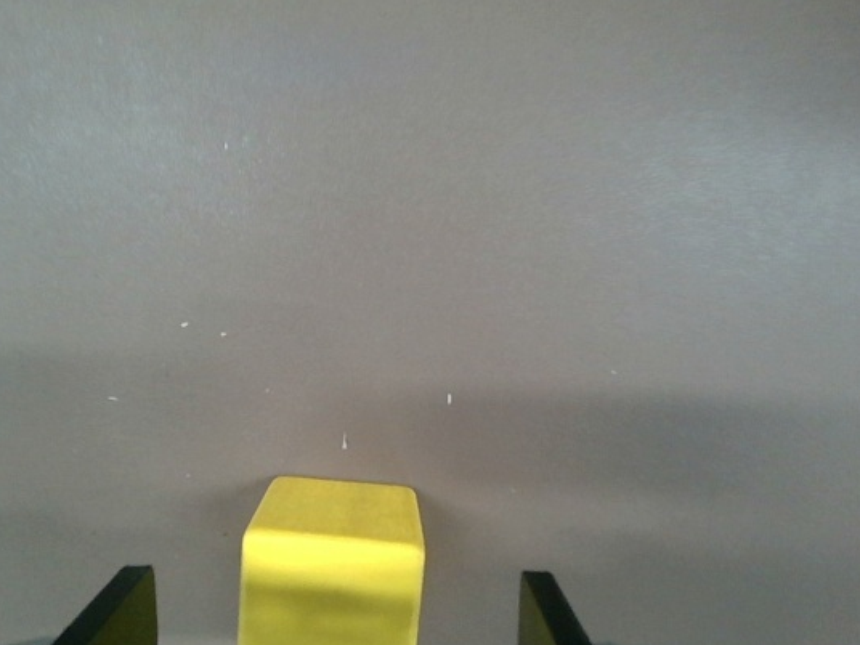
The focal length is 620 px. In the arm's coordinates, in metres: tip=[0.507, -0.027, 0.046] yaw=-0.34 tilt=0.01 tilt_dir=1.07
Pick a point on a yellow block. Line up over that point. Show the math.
Yellow block: pixel (334, 592)
Going straight down, the gripper lands at: (343, 586)
Offset right in the picture ≈ -0.002 m
Offset up in the picture ≈ -0.002 m
Picture right, in the arm's axes = (cos(yaw), sin(yaw)) = (cos(-0.34), sin(-0.34)) = (0.943, -0.333)
Picture up, in the arm's axes = (-sin(yaw), cos(yaw)) = (0.333, 0.943)
Move = offset right · picture right + offset up · picture up = -0.002 · (0.943, -0.333) + (-0.002) · (0.333, 0.943) = (-0.003, -0.001) m
New position = tip + move = (0.507, -0.027) + (-0.003, -0.001) = (0.504, -0.028) m
Length of the move = √((-0.003)² + (-0.001)²) = 0.003 m
Lined up before the move (within 0.02 m)? 0.003 < 0.02, so yes
